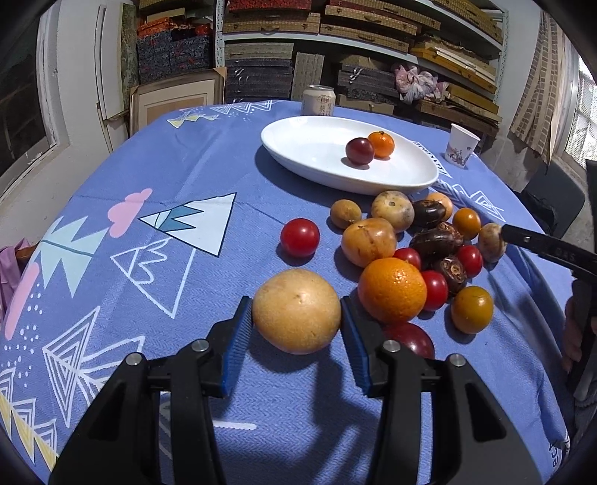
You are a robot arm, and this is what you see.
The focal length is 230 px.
> Spin the picture a full turn in its own plane. Which side of the paper cup is the large round tan fruit at x=297, y=312 on then, right or left?
left
> Under the convention that brightness falls off with distance from the lens in a depth image, which object shows up more brightly, the large round tan fruit at x=297, y=312 or the paper cup?
the large round tan fruit
> Suppose the image is a map with north at the bottom. Is the red tomato at x=299, y=236 north of the paper cup?
yes
> If a flashlight at the red tomato at x=299, y=236 were aimed straight at the paper cup, which way across the photo would its beam point, left or right?
right
> If a fog effect that thickens with distance were added to this image, which of the large round tan fruit at x=297, y=312 or the paper cup would stay more clearly visible?
the large round tan fruit
